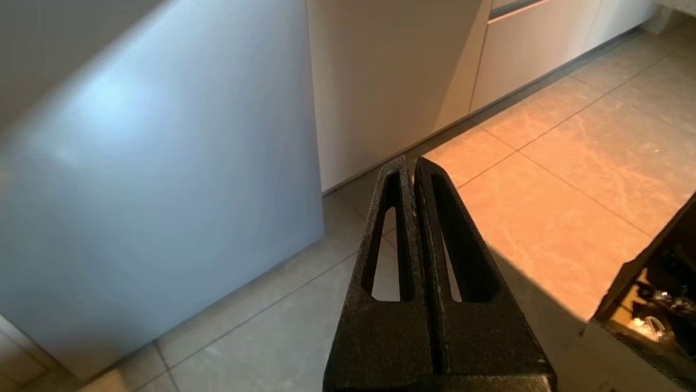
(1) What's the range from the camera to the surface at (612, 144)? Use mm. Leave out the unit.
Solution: 1395
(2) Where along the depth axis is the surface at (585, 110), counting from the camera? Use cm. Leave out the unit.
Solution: 153.0
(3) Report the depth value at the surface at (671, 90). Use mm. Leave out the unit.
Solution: 1593
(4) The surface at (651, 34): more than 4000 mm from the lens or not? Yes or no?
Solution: No
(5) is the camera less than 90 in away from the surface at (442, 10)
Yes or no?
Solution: Yes
